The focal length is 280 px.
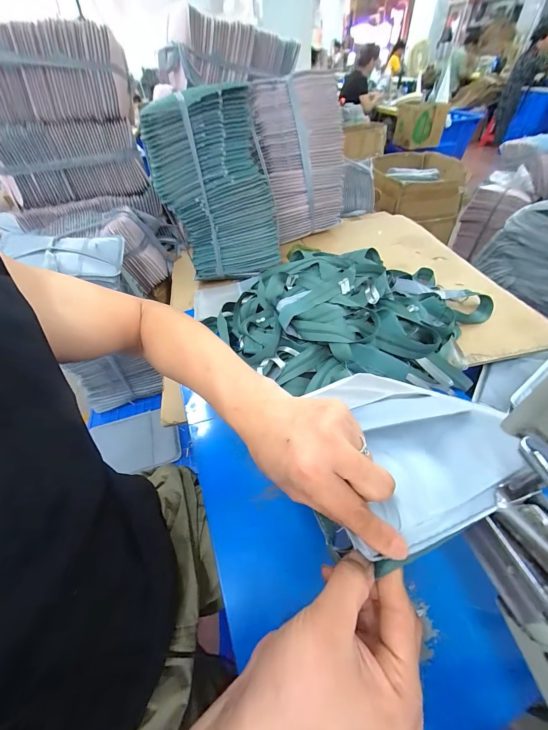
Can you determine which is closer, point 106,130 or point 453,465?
point 453,465

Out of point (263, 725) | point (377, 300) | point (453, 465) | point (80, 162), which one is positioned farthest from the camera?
point (80, 162)

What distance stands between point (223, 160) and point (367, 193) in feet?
2.671

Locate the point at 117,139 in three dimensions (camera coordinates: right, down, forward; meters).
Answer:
(-0.542, -0.781, 0.955)

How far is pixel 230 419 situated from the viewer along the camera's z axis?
264 mm

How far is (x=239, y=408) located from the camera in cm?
26.2

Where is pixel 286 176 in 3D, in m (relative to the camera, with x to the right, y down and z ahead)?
(0.044, -0.659, 0.963)

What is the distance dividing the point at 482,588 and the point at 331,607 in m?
0.335

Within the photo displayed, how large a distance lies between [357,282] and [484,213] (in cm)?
162.6

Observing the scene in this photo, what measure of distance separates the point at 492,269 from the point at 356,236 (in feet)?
2.606

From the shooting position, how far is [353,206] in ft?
4.101

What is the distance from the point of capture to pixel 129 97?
0.921m

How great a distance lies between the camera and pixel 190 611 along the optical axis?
1.298ft

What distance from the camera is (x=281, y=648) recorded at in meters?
0.170

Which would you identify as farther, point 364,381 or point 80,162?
point 80,162

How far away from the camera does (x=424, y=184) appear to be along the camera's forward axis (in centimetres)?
137.9

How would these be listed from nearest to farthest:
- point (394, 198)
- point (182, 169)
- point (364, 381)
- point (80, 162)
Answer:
point (364, 381) < point (182, 169) < point (80, 162) < point (394, 198)

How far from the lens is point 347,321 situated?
0.585 metres

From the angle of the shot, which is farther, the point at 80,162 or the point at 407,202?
the point at 407,202

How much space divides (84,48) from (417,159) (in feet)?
5.135

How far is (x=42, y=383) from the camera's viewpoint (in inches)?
8.72

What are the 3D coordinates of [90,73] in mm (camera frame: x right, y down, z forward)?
(-553, -878, 830)

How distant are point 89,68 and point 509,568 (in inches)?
55.54
